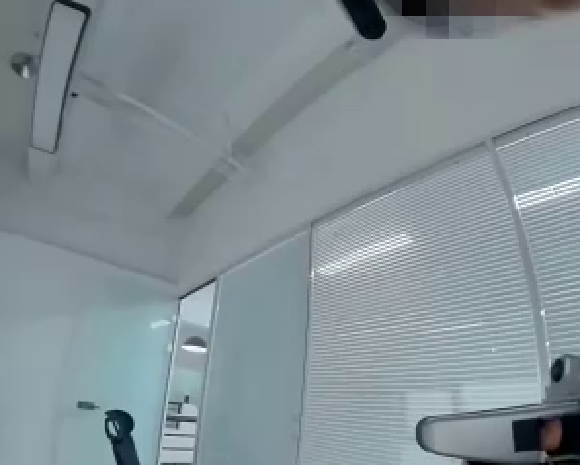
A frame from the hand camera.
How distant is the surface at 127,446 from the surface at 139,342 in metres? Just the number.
1.71
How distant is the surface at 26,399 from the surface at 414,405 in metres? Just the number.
3.14
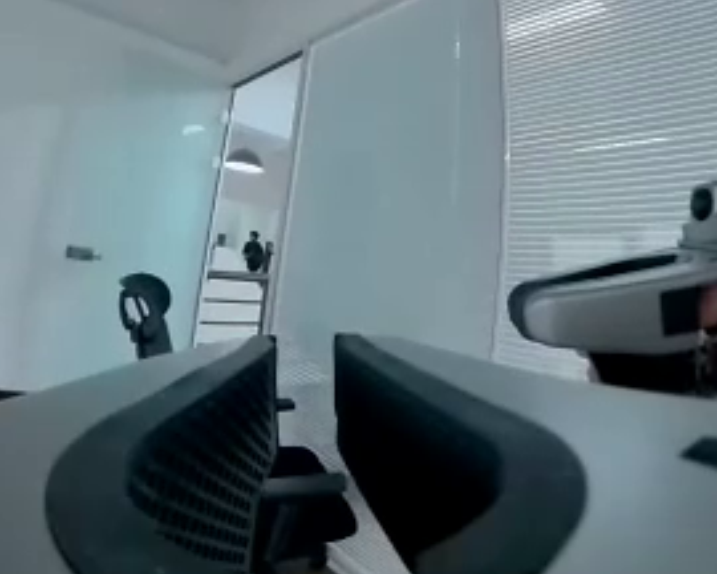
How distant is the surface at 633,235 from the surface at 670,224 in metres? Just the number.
0.10
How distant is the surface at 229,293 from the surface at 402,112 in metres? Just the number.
2.21
